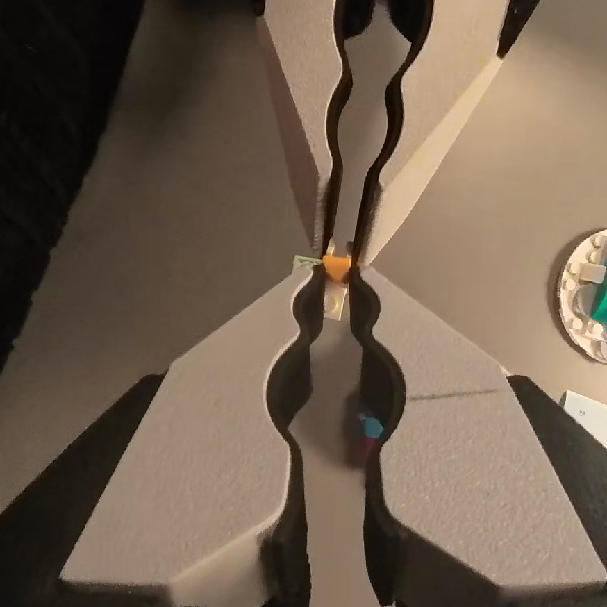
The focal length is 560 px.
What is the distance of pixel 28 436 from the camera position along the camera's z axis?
23.2 cm

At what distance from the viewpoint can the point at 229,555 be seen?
67mm

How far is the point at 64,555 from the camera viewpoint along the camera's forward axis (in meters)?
0.07

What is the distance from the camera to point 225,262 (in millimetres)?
244

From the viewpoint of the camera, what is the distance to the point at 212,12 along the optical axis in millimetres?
256

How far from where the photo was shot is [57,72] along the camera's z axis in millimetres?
176

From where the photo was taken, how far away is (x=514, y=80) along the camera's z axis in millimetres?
260

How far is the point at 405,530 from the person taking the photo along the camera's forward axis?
2.70 inches

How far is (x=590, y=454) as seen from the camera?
7.7 centimetres
